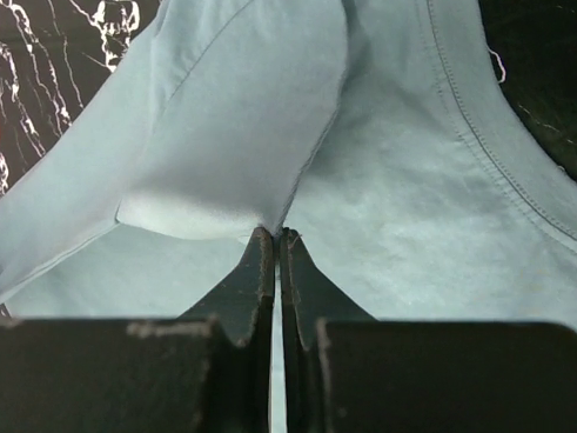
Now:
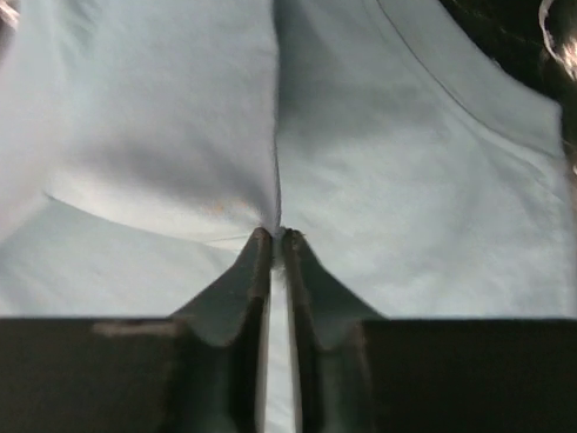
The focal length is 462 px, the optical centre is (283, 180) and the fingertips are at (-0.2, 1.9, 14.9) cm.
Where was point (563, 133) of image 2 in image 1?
out of view
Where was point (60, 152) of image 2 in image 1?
[132, 179]
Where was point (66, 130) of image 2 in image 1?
[143, 160]
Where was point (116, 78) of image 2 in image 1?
[198, 121]
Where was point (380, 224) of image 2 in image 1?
[438, 296]
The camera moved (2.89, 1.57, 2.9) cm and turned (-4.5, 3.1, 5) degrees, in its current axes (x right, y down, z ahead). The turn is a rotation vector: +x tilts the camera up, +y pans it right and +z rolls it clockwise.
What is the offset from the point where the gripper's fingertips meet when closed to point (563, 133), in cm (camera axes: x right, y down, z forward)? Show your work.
Same point in image 1: out of view, so can't triangulate
Depth ~ 19.3 cm
Right of the camera ~ 11.9 cm
Down from the camera ~ -2.0 cm
From the fingertips = (right, down, depth) - fingertips = (11.9, -2.0, 19.3) - (-0.2, 1.9, 14.9) = (12.1, -3.9, 4.4) cm
Between the fingers? no
